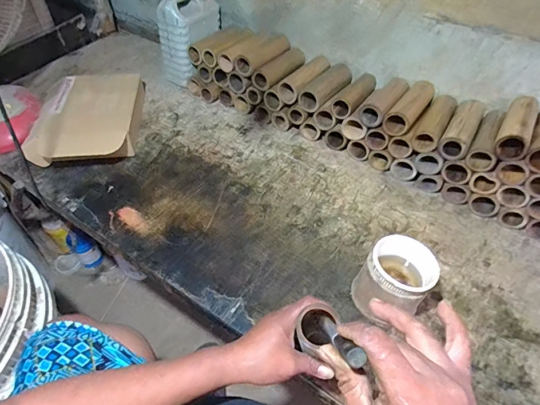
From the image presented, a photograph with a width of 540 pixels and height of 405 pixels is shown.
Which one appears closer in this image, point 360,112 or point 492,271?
point 492,271

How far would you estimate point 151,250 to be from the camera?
681 millimetres

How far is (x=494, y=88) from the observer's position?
800 mm

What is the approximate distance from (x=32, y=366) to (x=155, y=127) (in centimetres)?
62.3

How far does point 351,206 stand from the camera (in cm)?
78.3

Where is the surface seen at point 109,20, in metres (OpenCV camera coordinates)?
(-0.577, -0.653, 1.250)

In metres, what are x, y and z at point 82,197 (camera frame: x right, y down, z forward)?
(-0.415, -0.011, 0.766)

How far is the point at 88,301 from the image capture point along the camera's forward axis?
1204 mm

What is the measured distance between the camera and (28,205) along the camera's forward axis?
1200 millimetres

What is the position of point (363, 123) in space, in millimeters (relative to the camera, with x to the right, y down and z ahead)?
(208, -178, 815)

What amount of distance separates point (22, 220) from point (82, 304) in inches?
13.82

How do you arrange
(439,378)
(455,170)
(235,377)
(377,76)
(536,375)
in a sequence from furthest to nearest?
(377,76) → (455,170) → (536,375) → (235,377) → (439,378)

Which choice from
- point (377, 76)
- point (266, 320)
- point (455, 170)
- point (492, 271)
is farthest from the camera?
point (377, 76)

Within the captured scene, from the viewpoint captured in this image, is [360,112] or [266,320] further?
[360,112]

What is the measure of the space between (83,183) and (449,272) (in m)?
0.78

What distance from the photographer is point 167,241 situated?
0.70 m

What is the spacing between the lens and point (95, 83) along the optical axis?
94.5 cm

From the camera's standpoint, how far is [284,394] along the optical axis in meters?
0.97

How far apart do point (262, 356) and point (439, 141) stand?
57.3 centimetres

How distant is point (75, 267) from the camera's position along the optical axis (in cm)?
122.9

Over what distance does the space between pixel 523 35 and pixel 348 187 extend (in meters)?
0.47

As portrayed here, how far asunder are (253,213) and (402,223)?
0.31 meters

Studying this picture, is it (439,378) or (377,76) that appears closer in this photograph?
(439,378)
